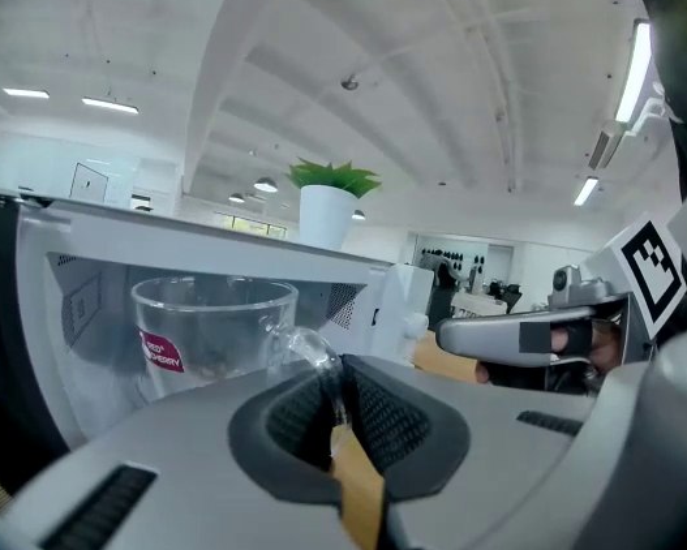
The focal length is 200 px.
How far away from the viewer does point (346,207) sit (cm)? Round it. Say it as you would aloud.
Answer:
thirty-three centimetres
closer one? point (450,134) / point (443,101)
Answer:
point (443,101)
Is point (425,164) in excess of 1100 centimetres from the lens?
Answer:
no
